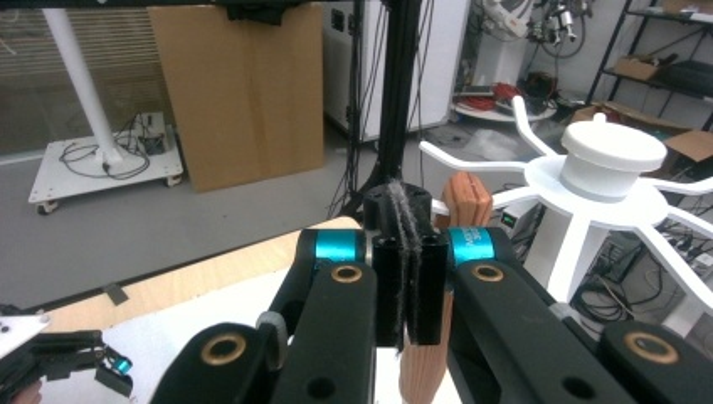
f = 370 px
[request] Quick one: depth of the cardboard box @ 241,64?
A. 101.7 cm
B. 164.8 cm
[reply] B.
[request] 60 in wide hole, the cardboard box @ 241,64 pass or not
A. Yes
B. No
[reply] A.
